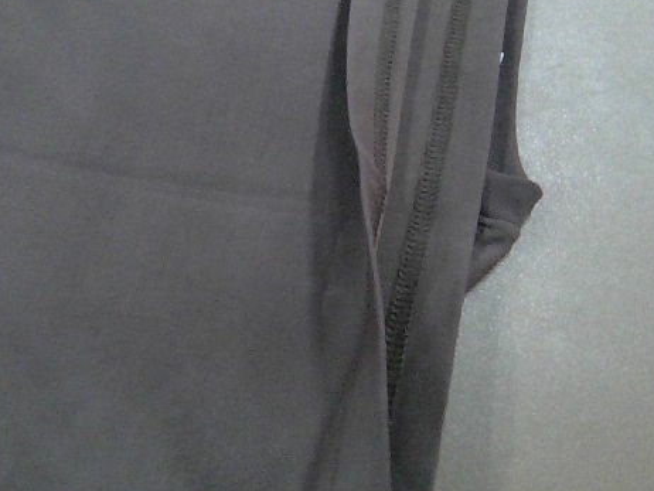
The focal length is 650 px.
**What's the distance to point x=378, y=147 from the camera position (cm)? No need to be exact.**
24 cm

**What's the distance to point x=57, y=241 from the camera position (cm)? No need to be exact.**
21 cm

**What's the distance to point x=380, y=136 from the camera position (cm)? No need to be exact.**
24 cm

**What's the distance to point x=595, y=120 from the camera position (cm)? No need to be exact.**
25 cm

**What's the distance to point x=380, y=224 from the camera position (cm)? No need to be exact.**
22 cm

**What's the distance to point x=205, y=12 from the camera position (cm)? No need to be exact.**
26 cm

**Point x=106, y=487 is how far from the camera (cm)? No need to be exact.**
18 cm

